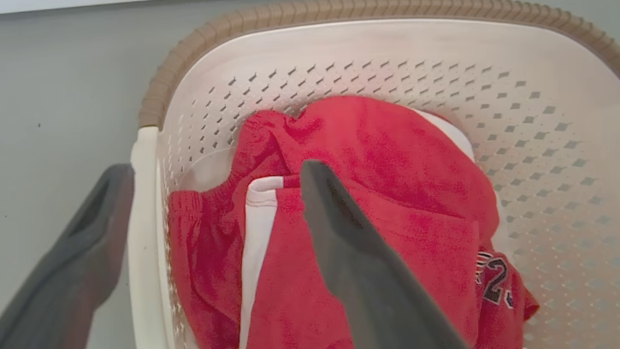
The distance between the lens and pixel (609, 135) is 28cm.
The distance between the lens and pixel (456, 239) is 27cm.
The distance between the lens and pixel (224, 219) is 26cm.
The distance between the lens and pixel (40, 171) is 27cm.
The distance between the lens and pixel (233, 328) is 26cm.
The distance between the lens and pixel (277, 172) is 26cm.
